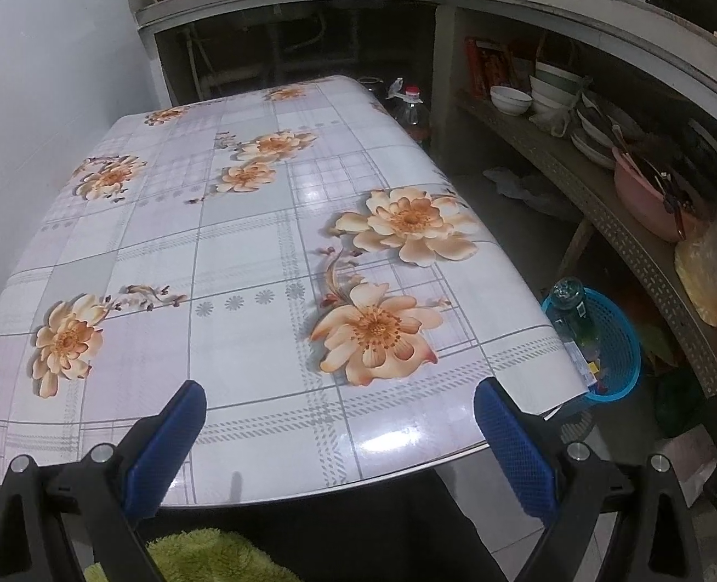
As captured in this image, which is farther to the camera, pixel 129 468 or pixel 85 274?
pixel 85 274

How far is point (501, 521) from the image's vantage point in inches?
19.95

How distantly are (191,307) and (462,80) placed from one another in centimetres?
109.3

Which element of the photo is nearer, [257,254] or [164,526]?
[164,526]

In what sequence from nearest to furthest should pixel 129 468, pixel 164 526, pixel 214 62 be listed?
1. pixel 129 468
2. pixel 164 526
3. pixel 214 62

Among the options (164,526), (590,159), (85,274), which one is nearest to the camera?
(164,526)

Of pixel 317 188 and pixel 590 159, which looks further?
pixel 590 159

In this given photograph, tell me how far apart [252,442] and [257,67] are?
1641 millimetres

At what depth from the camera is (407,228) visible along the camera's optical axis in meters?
0.301

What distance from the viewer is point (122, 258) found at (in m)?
0.285

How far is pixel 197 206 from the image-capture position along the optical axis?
337 millimetres

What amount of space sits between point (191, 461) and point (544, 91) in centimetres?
108.3

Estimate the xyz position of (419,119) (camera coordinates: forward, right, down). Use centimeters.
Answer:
(103.9, 21.4, -58.8)

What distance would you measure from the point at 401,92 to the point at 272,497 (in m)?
1.308

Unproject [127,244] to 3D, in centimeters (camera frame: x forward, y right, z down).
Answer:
(30.0, -24.9, -5.1)

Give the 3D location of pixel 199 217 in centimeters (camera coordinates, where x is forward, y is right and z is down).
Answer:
(32.3, -16.8, -7.8)

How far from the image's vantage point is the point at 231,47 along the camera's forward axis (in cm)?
119.7

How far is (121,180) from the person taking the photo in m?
0.397

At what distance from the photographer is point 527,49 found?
842 millimetres

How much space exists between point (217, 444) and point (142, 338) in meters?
0.113

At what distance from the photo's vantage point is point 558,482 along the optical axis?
0.058 m

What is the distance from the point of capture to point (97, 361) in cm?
20.8

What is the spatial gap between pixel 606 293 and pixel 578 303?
486mm
